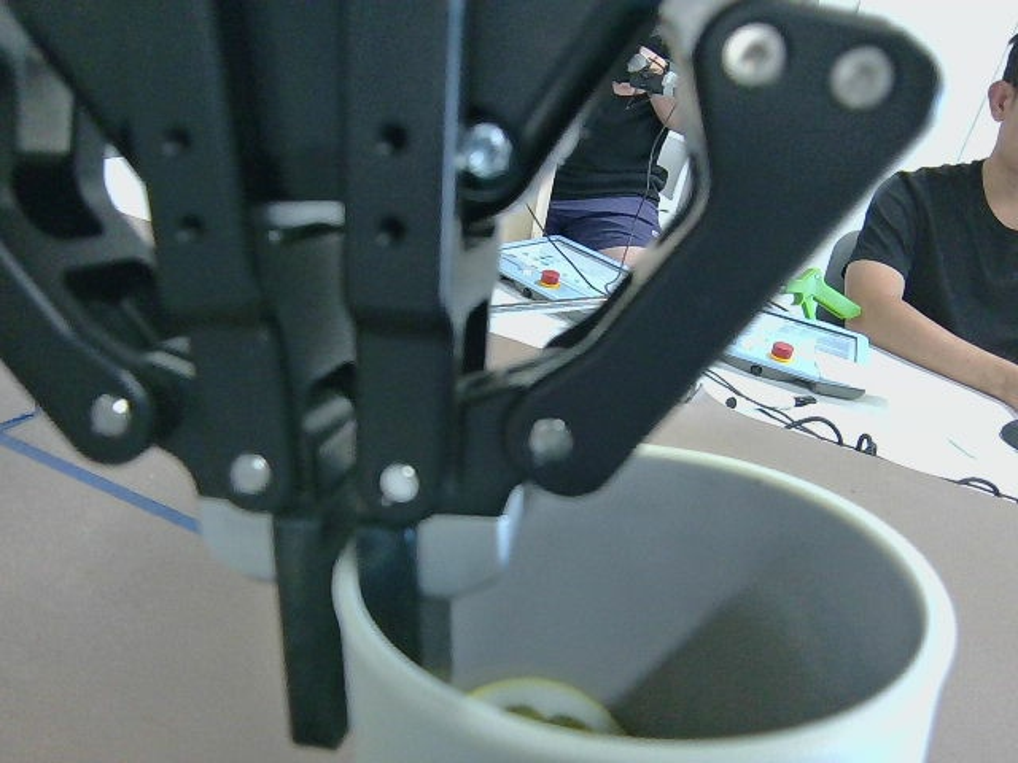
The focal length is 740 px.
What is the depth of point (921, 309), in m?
1.320
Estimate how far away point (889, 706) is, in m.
0.094
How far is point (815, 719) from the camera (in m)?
0.140
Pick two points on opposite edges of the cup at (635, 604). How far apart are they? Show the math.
True size ~ 9.5 cm
Opposite edges: (336, 604), (950, 604)
Size in pixels = 950 - 336 = 614 px
